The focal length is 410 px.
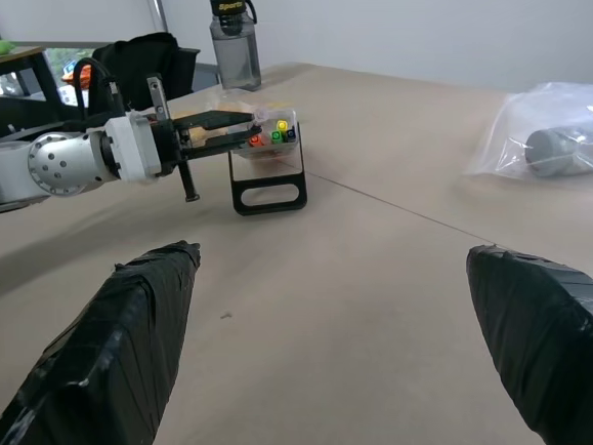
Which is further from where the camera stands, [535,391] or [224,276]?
[224,276]

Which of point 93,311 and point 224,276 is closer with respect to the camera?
point 93,311

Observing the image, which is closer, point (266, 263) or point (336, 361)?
point (336, 361)

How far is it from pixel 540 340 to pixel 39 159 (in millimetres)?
390

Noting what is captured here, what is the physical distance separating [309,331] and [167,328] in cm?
21.7

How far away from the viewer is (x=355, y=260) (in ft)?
1.135

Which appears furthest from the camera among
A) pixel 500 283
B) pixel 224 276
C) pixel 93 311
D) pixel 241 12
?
pixel 241 12

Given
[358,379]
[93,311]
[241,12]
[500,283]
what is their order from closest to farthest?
[93,311]
[500,283]
[358,379]
[241,12]

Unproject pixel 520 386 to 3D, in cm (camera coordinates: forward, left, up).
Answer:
(7.7, -4.3, -3.1)

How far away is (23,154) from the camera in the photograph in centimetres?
34.7

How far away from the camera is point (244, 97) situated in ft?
2.541

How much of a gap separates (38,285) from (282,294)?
231mm

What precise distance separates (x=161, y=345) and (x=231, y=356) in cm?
21.2

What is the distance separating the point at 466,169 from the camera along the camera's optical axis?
17.96 inches

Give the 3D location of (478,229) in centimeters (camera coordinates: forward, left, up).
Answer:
(36.6, -16.6, -0.6)

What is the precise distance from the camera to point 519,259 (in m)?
0.084

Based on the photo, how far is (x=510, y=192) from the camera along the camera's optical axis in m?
0.411

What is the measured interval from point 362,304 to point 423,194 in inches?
6.87

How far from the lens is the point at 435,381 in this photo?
243 mm

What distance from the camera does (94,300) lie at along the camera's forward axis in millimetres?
67

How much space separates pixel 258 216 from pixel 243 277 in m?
0.093

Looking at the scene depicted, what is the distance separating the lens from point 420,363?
0.254 meters

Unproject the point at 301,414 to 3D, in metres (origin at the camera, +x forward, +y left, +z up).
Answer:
(0.235, -0.003, -0.113)
